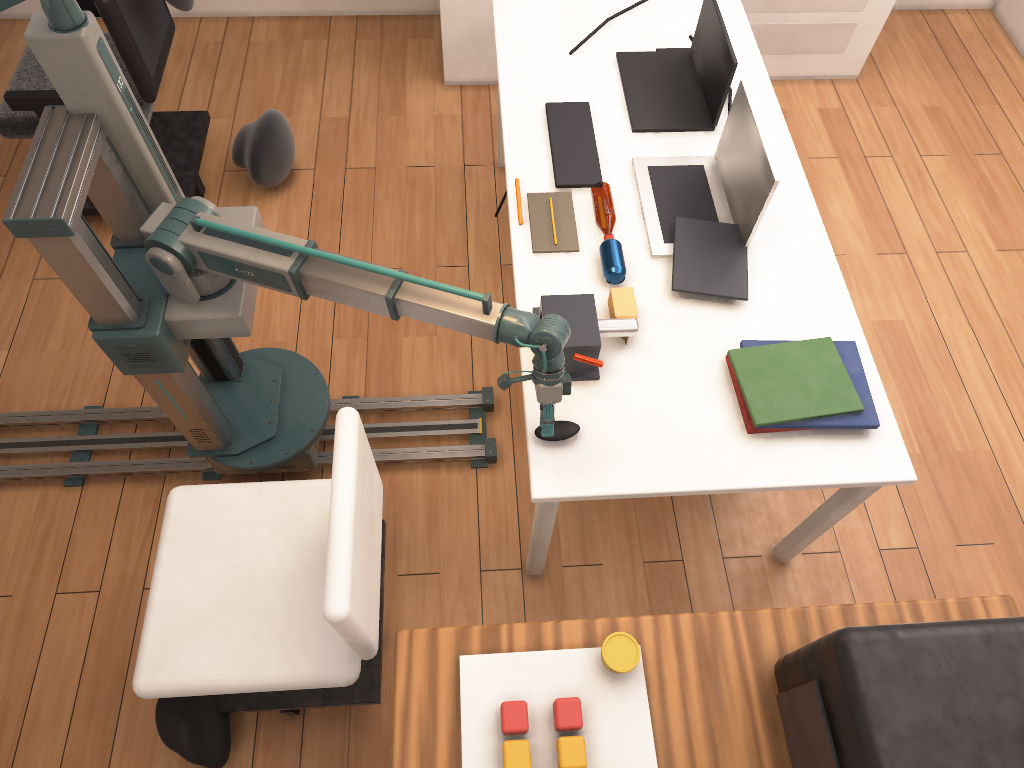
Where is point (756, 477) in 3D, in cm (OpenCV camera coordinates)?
(56.3, 21.5, 165.7)

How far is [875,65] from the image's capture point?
3.608 m

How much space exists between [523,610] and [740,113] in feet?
5.146

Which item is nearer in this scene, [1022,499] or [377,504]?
[377,504]

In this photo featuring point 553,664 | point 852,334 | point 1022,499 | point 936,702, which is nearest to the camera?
point 936,702

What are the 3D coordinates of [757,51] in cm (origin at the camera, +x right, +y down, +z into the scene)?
(83.6, -113.3, 244.9)

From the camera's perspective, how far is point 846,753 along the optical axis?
113.0 centimetres

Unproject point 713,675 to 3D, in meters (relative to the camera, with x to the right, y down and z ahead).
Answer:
(0.398, 0.575, 1.419)

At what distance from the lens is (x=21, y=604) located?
2.182 meters

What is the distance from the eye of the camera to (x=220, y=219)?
156.7 centimetres

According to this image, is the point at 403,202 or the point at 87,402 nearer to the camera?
the point at 87,402

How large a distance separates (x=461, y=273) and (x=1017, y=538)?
215.8 cm

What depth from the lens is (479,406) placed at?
8.369 ft

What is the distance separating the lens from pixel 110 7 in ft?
7.225

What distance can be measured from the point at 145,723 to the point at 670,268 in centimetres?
194.3

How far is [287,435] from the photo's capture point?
7.304ft

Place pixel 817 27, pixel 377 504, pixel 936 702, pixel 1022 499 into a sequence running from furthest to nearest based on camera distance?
pixel 817 27, pixel 1022 499, pixel 377 504, pixel 936 702

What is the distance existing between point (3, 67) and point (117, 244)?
8.259ft

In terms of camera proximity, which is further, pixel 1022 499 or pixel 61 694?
pixel 1022 499

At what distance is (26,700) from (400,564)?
1106mm

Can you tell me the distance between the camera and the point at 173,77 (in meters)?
3.412

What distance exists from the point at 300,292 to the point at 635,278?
88.8 centimetres

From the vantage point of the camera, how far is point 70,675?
6.844 ft
